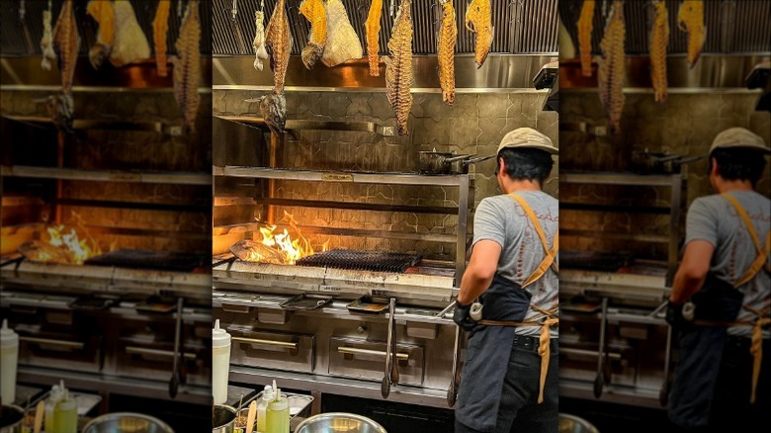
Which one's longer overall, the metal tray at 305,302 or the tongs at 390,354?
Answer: the tongs
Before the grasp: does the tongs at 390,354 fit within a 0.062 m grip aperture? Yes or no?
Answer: yes
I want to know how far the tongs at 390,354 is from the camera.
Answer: 2.9 m
